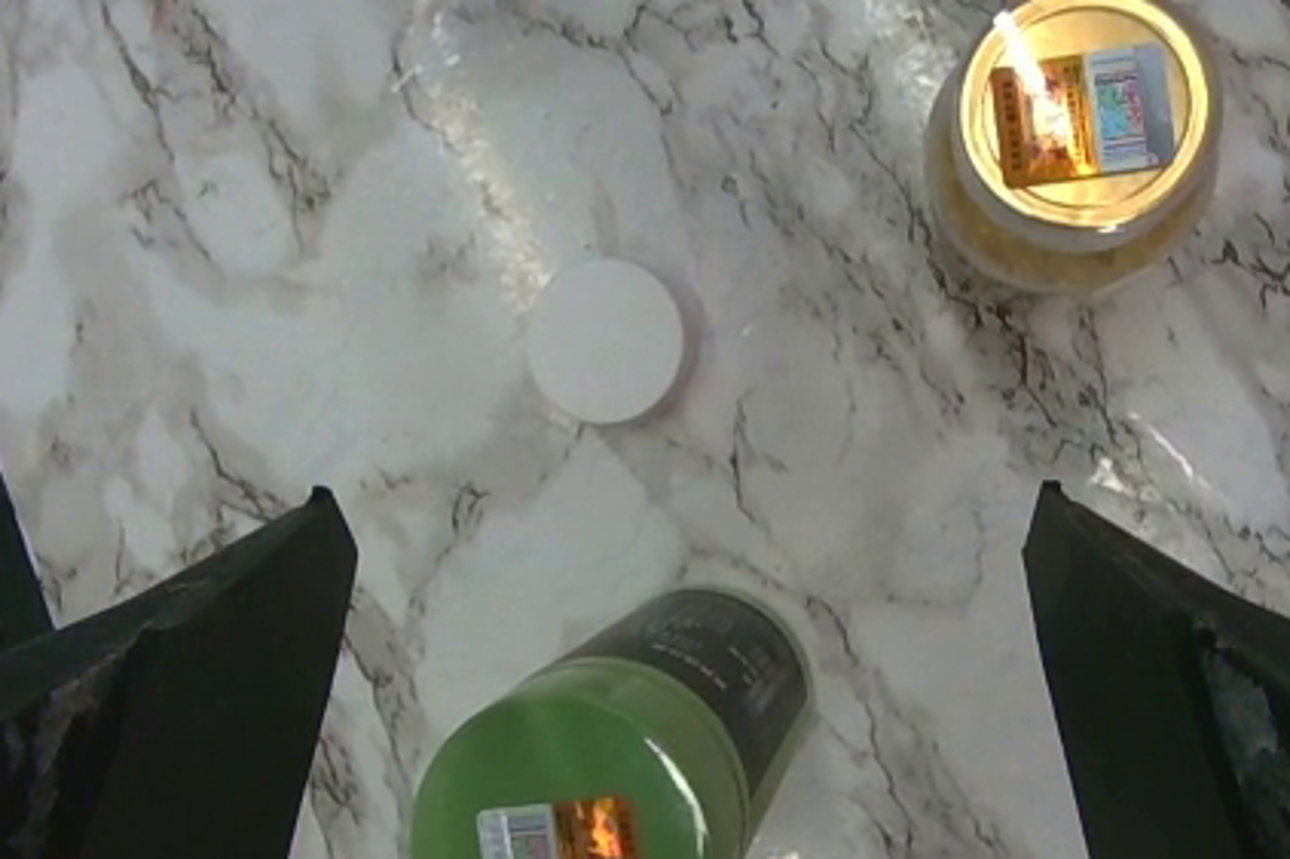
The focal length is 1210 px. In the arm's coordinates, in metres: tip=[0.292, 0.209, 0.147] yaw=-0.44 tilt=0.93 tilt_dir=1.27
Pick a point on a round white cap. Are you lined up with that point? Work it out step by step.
Round white cap: at (606, 334)
Where the gripper would land if lowered vertically: (809, 488)
Offset right in the picture ≈ -0.046 m
Offset up in the picture ≈ 0.036 m
Picture right, in the arm's axes = (cos(yaw), sin(yaw)) = (cos(-0.44), sin(-0.44)) = (0.905, -0.426)
Picture up, in the arm's axes = (-sin(yaw), cos(yaw)) = (0.426, 0.905)
Move = offset right * picture right + offset up * picture up = -0.046 * (0.905, -0.426) + 0.036 * (0.426, 0.905) = (-0.026, 0.052) m
Goal = tip + move = (0.292, 0.209) + (-0.026, 0.052) = (0.266, 0.261) m
Length of the move = sqrt((-0.026)^2 + 0.052^2) = 0.058 m
Lined up (within 0.02 m)? 0.058 >= 0.02, so no
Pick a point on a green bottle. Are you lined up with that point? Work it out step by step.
Green bottle: at (585, 817)
Where the gripper would land if lowered vertically: (809, 488)
Offset right in the picture ≈ -0.023 m
Offset up in the picture ≈ -0.044 m
Picture right, in the arm's axes = (cos(yaw), sin(yaw)) = (cos(-0.44), sin(-0.44)) = (0.905, -0.426)
Picture up, in the arm's axes = (-sin(yaw), cos(yaw)) = (0.426, 0.905)
Move = offset right * picture right + offset up * picture up = -0.023 * (0.905, -0.426) + (-0.044) * (0.426, 0.905) = (-0.040, -0.030) m
Goal = tip + move = (0.292, 0.209) + (-0.040, -0.030) = (0.252, 0.179) m
Length of the move = sqrt((-0.040)^2 + (-0.030)^2) = 0.050 m
Lined up (within 0.02 m)? 0.050 >= 0.02, so no
